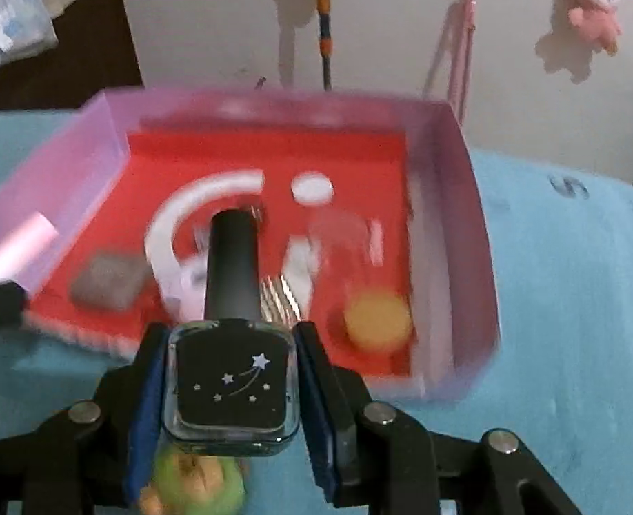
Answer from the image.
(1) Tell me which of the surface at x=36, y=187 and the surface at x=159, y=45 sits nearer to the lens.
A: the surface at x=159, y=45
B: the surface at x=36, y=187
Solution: B
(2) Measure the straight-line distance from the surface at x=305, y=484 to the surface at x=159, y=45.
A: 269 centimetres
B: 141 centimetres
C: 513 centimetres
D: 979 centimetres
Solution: B
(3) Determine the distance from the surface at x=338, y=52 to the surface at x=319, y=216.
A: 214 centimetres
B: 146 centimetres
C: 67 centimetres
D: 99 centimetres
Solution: D
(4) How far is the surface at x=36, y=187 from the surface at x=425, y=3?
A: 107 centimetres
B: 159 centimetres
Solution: A
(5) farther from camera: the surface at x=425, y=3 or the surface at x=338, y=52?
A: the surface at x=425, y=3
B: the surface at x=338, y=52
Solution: B
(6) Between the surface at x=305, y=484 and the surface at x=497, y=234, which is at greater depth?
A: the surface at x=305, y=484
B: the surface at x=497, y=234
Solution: B
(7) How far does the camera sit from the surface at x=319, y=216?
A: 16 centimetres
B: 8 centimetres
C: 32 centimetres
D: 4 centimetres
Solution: C
